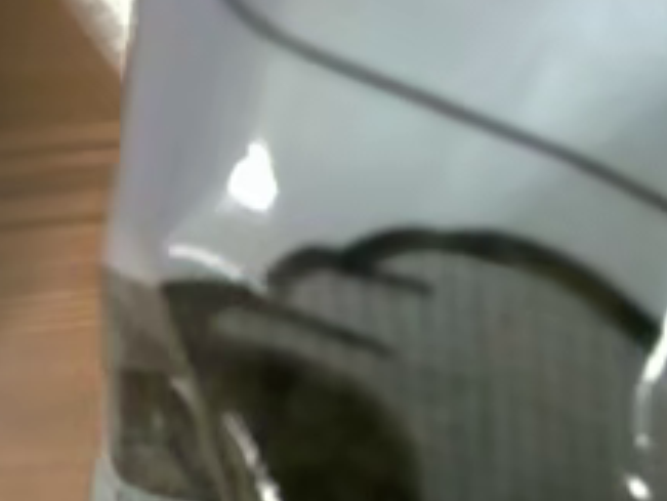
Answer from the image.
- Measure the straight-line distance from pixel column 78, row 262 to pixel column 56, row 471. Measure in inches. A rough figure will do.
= 3
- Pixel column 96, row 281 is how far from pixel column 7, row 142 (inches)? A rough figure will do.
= 2
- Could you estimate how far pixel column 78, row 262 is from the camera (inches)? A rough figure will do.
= 11
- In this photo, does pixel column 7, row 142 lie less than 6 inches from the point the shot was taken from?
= Nope
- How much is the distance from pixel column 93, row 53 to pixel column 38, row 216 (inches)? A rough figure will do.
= 2
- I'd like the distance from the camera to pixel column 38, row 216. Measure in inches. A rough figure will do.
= 11
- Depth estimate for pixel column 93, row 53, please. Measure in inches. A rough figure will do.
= 10
